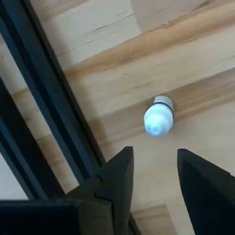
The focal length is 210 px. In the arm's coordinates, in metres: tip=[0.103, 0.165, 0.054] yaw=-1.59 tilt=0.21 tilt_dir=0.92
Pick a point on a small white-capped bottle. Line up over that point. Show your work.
Small white-capped bottle: at (159, 119)
Spot straight below the gripper: (161, 128)
Offset right in the picture: about 0.000 m
Offset up in the picture: about 0.016 m
Picture right, in the arm's axes = (cos(yaw), sin(yaw)) = (cos(-1.59), sin(-1.59)) = (-0.019, -1.000)
Picture up, in the arm's axes = (-sin(yaw), cos(yaw)) = (1.000, -0.019)
Move = offset right * picture right + offset up * picture up = 0.000 * (-0.019, -1.000) + 0.016 * (1.000, -0.019) = (0.016, 0.000) m
Target = tip + move = (0.103, 0.165) + (0.016, 0.000) = (0.119, 0.165) m
Length of the move = sqrt(0.016^2 + 0.000^2) = 0.016 m
Lined up before the move (within 0.02 m)? 0.016 < 0.02, so yes
